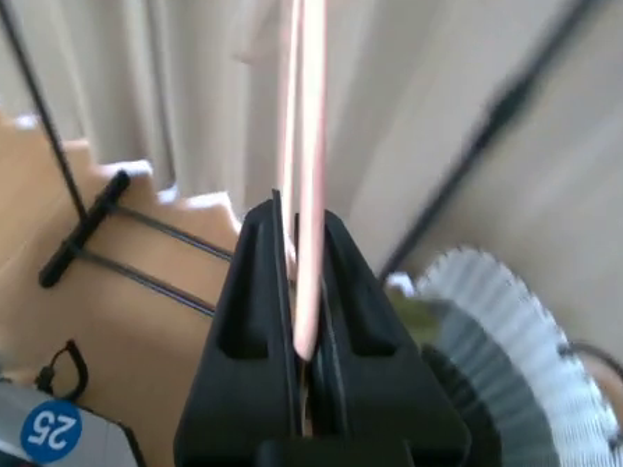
what is distance of the spot at (508, 99) to the camera
(in inches) Answer in a sentence. The distance from the camera to the spot at (508, 99) is 32.8 inches.
need distance the spot at (613, 69) to the spot at (508, 99)
(in inches) Answer in a sentence. As the crow flies, the spot at (613, 69) to the spot at (508, 99) is 5.9 inches.
Compare the depth of the spot at (613, 69) and the spot at (160, 246); which is closer to the camera? Answer in a sentence. Comparing the spot at (613, 69) and the spot at (160, 246), the smaller distance from the camera belongs to the spot at (613, 69).
How much extra depth does the spot at (225, 140) have over the spot at (513, 445) in inches? Answer in a sentence. How much farther the spot at (225, 140) is than the spot at (513, 445) from the camera: 11.6 inches.
